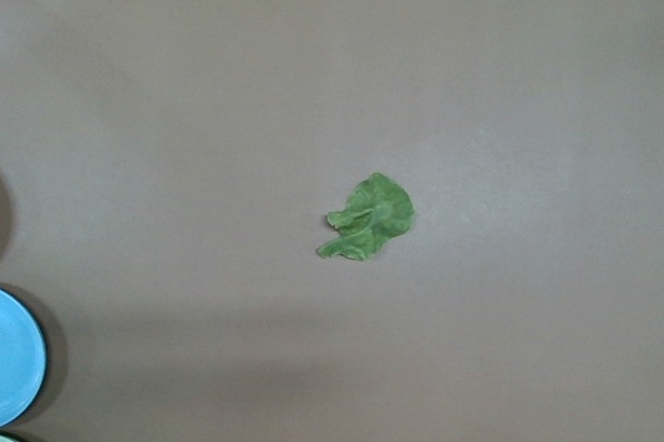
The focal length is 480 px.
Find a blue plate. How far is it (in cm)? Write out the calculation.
Position in the image: (5, 335)
Edges: (6, 293), (6, 423)
Size in pixels = 423 - 293 = 130 px
Physical size ≈ 17.2 cm
Depth = focal length · physical size / size in pixels = 480 · 17.2 / 130 = 63.5 cm
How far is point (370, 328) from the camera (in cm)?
64.2
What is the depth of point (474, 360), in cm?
64.4
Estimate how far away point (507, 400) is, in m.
0.648
